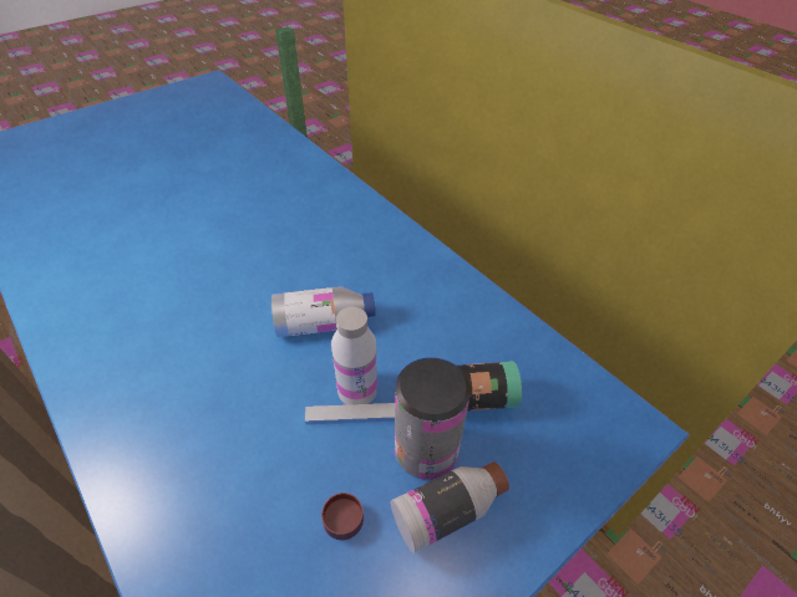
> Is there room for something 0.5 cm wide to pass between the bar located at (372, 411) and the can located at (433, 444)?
yes
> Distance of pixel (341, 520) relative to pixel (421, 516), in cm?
8.6 cm
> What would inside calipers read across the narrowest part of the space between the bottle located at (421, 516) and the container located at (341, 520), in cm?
2.6 cm
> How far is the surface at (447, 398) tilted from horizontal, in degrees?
0°
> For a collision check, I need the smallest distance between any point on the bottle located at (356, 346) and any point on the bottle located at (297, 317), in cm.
5.4 cm
